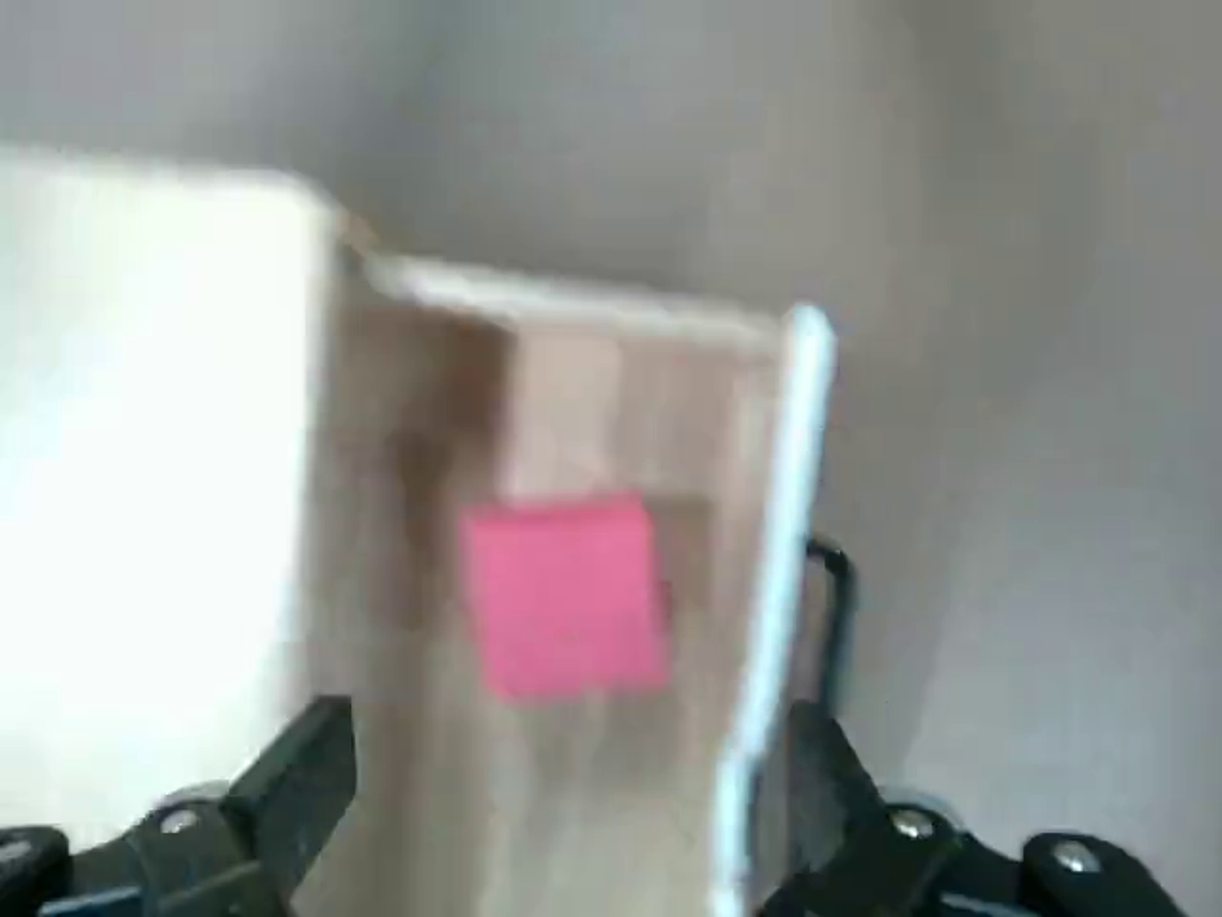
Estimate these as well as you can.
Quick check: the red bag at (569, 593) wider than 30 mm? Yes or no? Yes
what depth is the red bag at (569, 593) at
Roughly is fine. The camera is 26 cm from the red bag at (569, 593).
